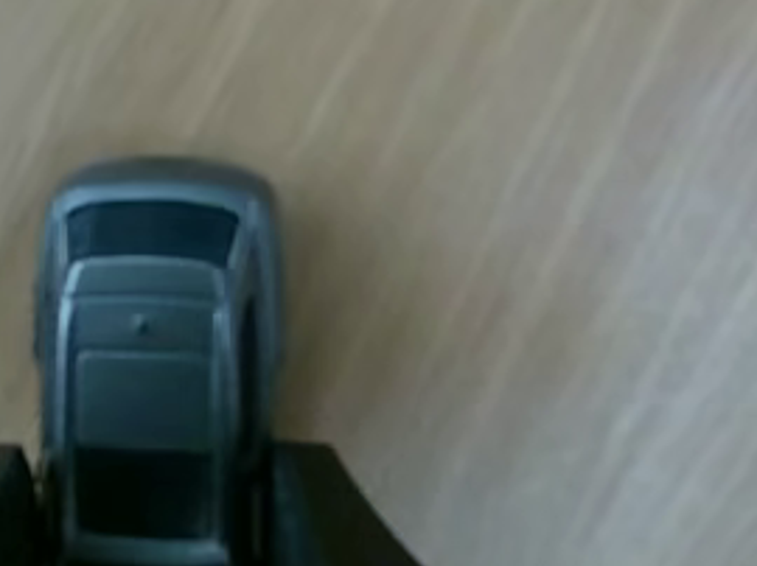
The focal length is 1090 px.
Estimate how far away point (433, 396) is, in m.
0.132
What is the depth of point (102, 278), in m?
0.105
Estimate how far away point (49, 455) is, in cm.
10.7
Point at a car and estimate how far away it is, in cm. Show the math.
Location: (161, 247)
Endpoints: (40, 452), (267, 452)
Apparent span = 267 - 40 = 227 px
True span ≈ 2.3 cm
Distance from the camera = focal length · true span / apparent span = 1090 · 2.3 / 227 = 11.0 cm
